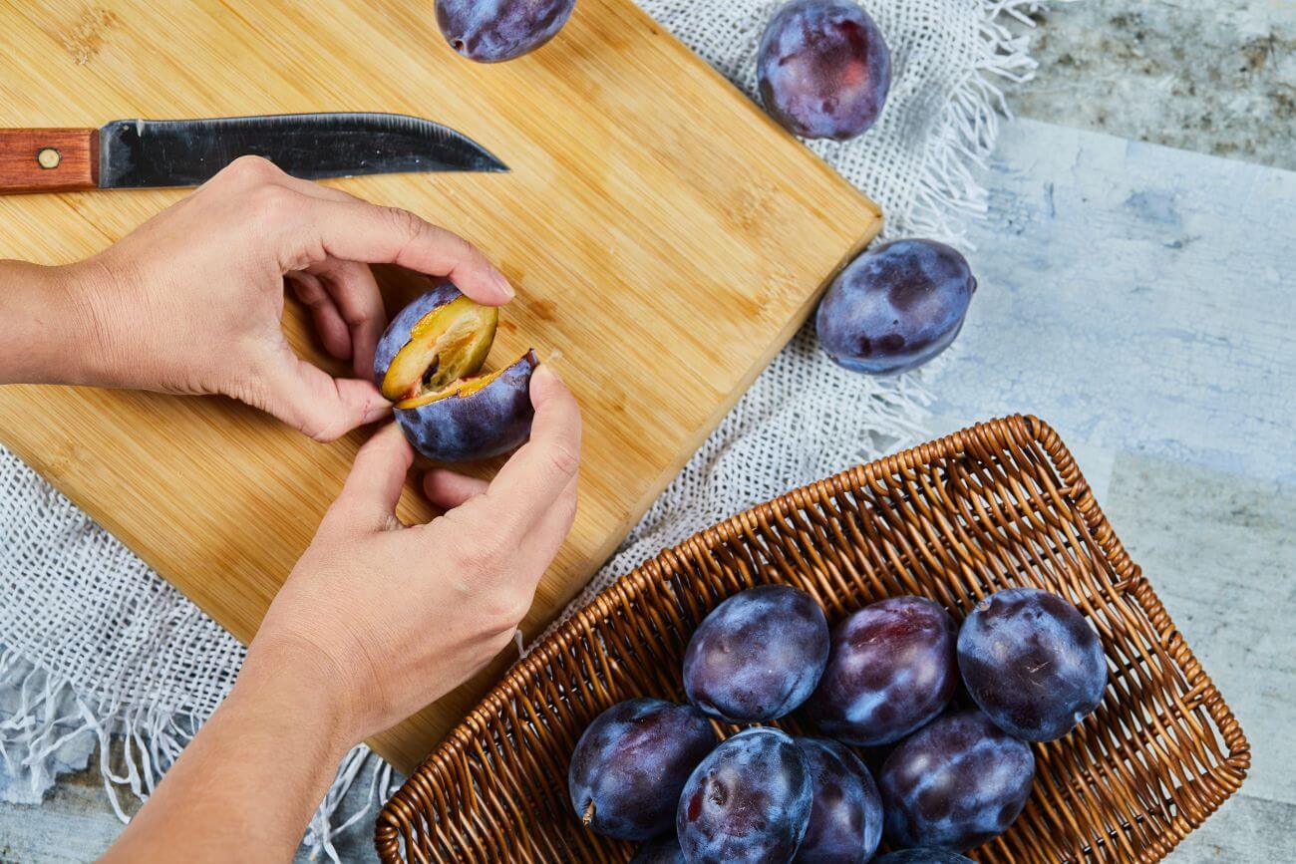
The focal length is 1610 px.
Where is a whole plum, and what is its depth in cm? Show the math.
Pixel: (955, 782)
Edge pixels: (886, 816), (1029, 747)
Span in the image = sqrt((1029 - 886)^2 + (816 - 747)^2) = 159 px
Real span: about 5.5 cm
Depth = focal length * real span / span in the image = 1610 * 5.5 / 159 = 55.7 cm
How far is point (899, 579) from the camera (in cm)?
59.1
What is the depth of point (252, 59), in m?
0.630
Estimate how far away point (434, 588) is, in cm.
53.8
